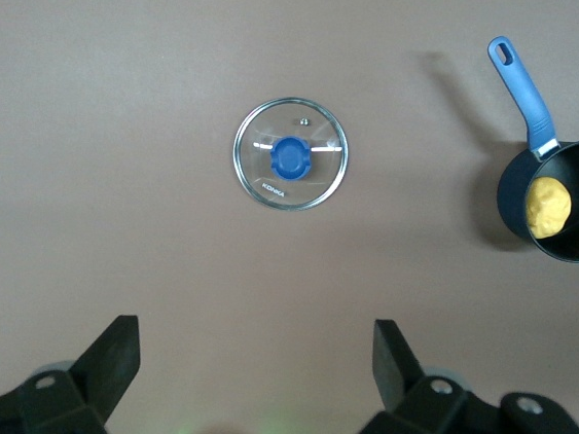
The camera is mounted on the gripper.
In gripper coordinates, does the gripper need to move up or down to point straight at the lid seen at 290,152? Up
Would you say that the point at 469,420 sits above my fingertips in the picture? No
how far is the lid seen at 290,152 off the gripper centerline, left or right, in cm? Right 2.1 cm
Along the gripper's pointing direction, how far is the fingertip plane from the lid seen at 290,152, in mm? Approximately 395 mm
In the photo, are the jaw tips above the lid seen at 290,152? No
